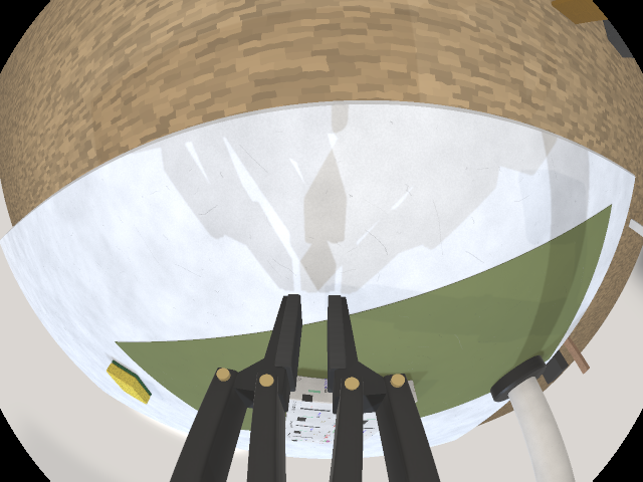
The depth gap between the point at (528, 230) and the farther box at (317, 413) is 6.0 cm.
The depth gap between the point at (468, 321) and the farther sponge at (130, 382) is 8.1 cm.
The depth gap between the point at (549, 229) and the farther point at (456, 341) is 4.6 cm.
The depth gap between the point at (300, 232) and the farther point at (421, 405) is 10.0 cm.
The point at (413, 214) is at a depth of 9.7 cm.
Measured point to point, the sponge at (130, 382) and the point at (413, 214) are 42.8 cm apart.
